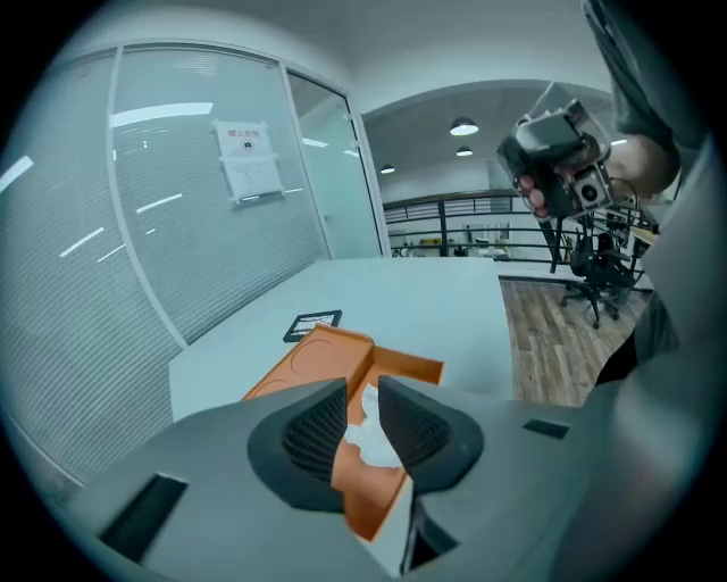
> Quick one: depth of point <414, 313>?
443 millimeters
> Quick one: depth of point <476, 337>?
319 millimeters
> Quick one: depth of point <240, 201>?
715 millimeters
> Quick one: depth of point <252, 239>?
806 millimeters
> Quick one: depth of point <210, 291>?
645 millimeters
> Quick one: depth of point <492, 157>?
4185 millimeters
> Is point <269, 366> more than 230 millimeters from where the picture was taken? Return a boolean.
true
